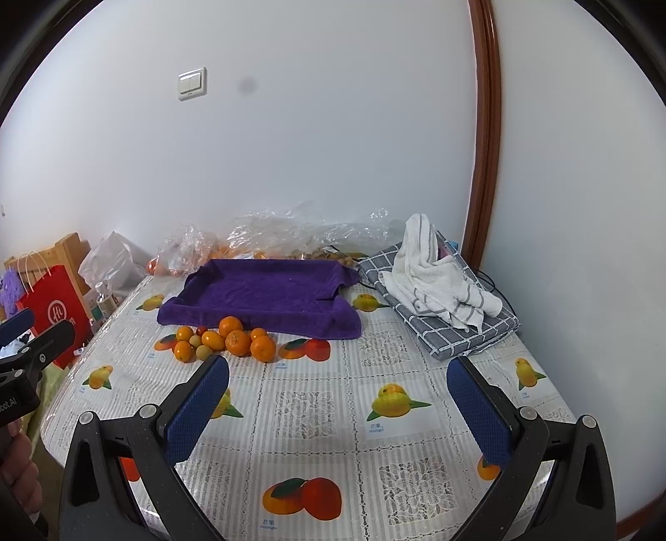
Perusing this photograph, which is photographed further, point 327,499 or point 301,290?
point 301,290

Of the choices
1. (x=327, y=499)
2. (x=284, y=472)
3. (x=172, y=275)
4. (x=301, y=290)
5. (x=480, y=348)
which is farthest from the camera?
(x=172, y=275)

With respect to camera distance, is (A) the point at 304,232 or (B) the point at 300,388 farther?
(A) the point at 304,232

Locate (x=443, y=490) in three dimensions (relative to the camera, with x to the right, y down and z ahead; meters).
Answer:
(0.115, 0.226, 0.193)

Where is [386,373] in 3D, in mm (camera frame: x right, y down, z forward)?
(71, 132, 359)

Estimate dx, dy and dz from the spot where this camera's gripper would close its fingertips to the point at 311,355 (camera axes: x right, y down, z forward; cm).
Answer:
(-4.3, 7.7, 26.2)

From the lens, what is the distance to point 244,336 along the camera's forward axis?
381 millimetres

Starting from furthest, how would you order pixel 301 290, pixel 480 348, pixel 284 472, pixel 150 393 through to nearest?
1. pixel 301 290
2. pixel 480 348
3. pixel 150 393
4. pixel 284 472

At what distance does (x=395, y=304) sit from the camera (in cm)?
47.0

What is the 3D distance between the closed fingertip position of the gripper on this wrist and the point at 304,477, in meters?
0.200

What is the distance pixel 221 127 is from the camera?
21.09 inches

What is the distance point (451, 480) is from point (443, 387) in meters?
0.148

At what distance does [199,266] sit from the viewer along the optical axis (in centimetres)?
57.2

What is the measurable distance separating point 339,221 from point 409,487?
574mm

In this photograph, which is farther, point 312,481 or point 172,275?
point 172,275

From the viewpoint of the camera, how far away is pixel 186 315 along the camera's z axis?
0.426 meters

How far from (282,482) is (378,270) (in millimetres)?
455

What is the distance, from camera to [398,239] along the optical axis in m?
0.625

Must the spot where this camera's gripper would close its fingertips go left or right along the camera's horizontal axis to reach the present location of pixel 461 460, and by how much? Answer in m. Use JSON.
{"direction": "right", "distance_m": 0.144}

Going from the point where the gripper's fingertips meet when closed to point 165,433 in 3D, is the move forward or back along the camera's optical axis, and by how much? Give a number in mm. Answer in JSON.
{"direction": "back", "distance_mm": 73}

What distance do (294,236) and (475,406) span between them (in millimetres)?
594

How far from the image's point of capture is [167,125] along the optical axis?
0.507 m

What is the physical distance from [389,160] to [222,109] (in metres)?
0.468

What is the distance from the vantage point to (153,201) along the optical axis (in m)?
0.618

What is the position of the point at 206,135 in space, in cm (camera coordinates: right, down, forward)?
(-35.4, -39.8, 54.0)

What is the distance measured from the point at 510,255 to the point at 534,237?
0.105 m

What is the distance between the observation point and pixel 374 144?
0.584 m
